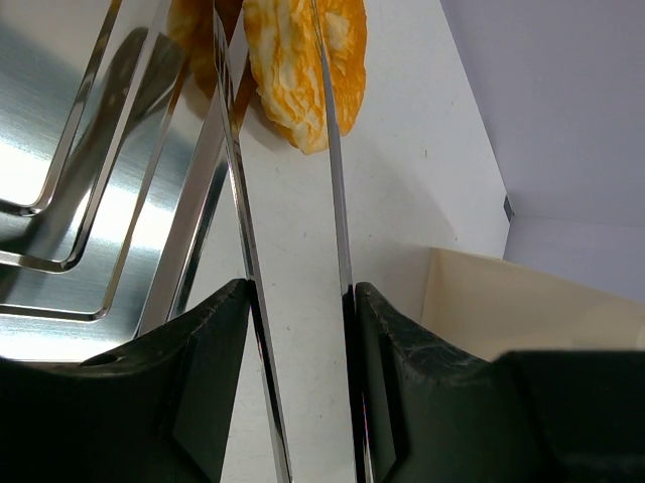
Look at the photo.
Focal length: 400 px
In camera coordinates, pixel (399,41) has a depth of 42.1 cm.
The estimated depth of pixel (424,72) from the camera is 48.0 cm.
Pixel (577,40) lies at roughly 49.1 cm from the camera.
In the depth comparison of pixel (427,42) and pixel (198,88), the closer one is pixel (198,88).
